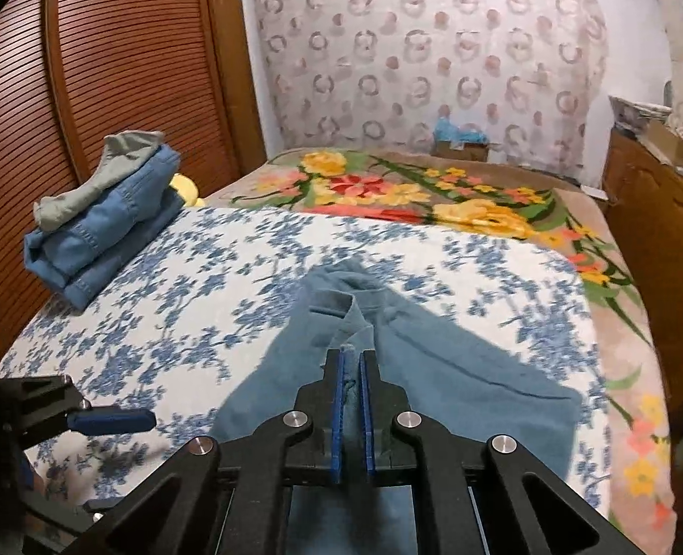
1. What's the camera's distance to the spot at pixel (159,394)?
0.20m
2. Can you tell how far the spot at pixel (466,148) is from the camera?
1.70m
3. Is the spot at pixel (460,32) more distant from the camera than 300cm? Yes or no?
no
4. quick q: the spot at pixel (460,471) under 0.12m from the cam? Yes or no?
yes
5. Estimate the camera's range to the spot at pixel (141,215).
0.39m
